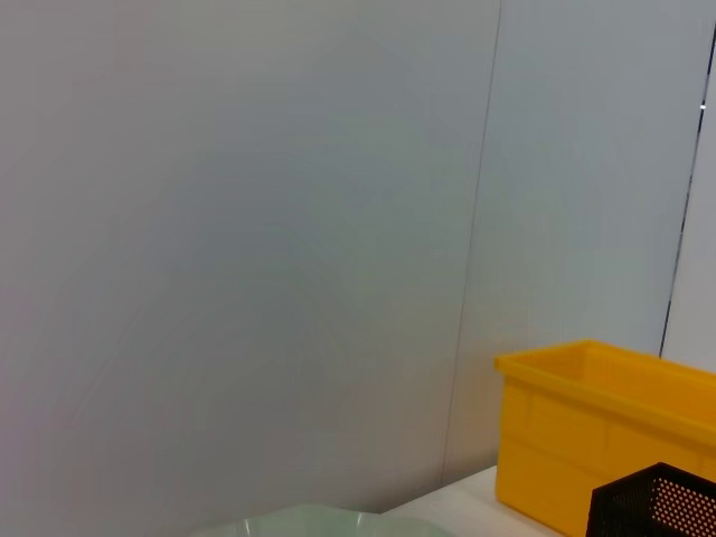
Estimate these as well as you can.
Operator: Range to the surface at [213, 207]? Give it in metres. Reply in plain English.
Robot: It's roughly 0.392 metres from the lens.
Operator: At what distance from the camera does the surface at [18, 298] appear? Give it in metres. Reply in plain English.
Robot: It's 0.332 metres away.
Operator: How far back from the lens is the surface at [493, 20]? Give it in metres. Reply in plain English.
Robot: Somewhere near 0.526 metres.
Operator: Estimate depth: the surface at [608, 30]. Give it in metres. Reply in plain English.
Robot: Roughly 0.635 metres from the viewpoint.
